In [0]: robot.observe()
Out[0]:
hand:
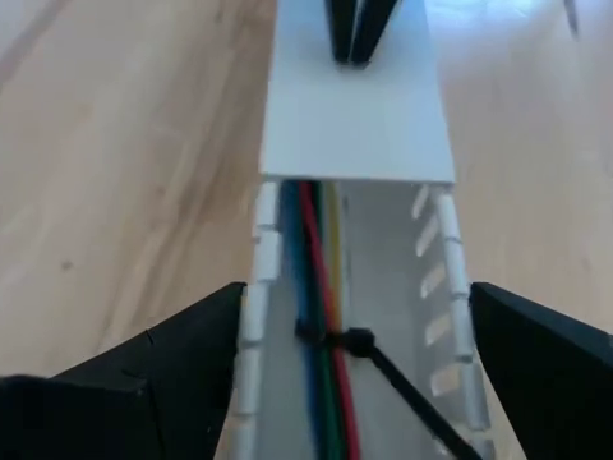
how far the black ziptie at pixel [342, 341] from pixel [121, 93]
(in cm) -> Close to 14.5 centimeters.
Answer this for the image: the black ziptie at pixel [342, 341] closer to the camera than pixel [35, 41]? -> Yes.
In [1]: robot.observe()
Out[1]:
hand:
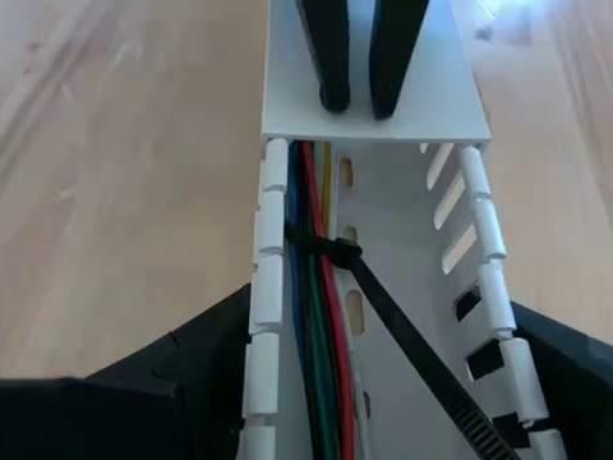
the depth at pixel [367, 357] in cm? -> 11.0 centimeters, roughly.
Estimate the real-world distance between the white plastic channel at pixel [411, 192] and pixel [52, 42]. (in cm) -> Straight line: 15.0 centimeters.
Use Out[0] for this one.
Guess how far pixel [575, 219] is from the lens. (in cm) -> The camera is 16.0 centimeters from pixel [575, 219].
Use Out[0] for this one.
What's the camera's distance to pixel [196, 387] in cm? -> The camera is 7.4 centimeters from pixel [196, 387].
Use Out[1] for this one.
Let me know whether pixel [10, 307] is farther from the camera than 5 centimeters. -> Yes.
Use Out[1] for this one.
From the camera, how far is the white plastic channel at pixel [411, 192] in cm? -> Maybe 13.3 centimeters.
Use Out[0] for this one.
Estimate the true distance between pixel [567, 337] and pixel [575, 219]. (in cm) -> About 10.9 centimeters.
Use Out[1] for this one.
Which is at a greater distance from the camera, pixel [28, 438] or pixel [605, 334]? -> I think pixel [605, 334].
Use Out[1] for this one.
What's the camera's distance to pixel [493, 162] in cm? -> It's about 14.8 centimeters away.
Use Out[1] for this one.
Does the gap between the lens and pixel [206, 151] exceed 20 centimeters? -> No.
